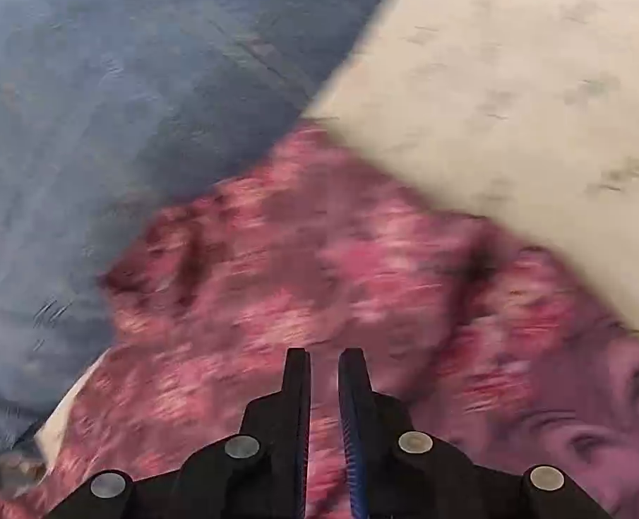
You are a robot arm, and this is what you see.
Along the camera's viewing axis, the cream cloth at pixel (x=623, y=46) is 142 millimeters out.
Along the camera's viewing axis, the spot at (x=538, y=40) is 181 millimeters out.
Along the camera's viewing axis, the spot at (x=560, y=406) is 117 millimeters out.
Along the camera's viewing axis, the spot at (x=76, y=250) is 384 millimeters out.
